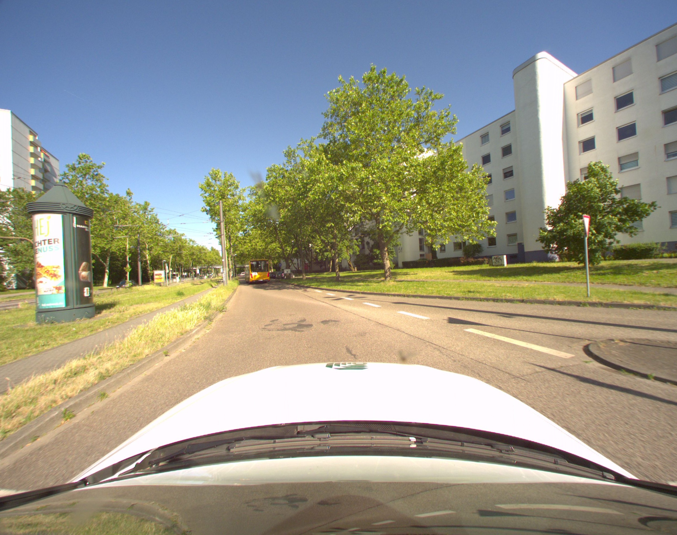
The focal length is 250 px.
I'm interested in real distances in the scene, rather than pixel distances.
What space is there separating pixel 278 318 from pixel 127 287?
3354 centimetres

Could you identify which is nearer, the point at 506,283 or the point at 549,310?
the point at 549,310

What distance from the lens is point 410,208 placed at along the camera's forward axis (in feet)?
51.9

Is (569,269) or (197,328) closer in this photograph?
(197,328)

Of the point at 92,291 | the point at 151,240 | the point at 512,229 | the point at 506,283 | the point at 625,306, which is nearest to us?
the point at 625,306

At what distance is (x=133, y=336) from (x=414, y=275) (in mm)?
23675

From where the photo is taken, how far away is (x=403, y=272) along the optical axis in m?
30.4

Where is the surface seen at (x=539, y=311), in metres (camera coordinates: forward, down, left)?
(7.40, 1.31, -5.72)

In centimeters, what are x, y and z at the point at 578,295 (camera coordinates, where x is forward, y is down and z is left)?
(889, 101, -826)

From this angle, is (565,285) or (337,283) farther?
(337,283)

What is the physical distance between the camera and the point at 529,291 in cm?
1028

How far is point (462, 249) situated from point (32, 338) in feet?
135

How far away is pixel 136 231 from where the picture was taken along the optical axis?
33052 mm

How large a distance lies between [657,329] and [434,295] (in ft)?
23.3

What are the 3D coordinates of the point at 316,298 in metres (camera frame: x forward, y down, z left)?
(14.08, 1.78, 1.47)

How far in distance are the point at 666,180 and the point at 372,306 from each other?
1150 inches

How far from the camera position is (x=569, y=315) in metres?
6.73

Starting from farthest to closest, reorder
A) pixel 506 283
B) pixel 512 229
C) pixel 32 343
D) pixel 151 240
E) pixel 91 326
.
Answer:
pixel 151 240 > pixel 512 229 > pixel 506 283 > pixel 91 326 > pixel 32 343

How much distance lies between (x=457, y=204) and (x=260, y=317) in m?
16.5

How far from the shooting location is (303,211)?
2051 cm

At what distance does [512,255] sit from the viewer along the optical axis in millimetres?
31817

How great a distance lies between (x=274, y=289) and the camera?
2174 centimetres

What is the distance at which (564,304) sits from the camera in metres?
8.47
